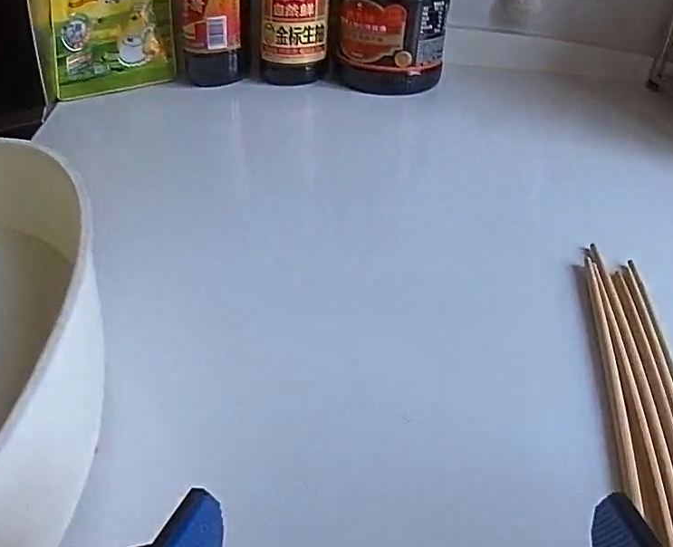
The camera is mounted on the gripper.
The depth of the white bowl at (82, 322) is 17.6 centimetres.
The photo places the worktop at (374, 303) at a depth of 28.1 centimetres.
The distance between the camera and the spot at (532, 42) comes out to 54.8 centimetres.
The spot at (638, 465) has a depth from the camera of 20.4 centimetres.
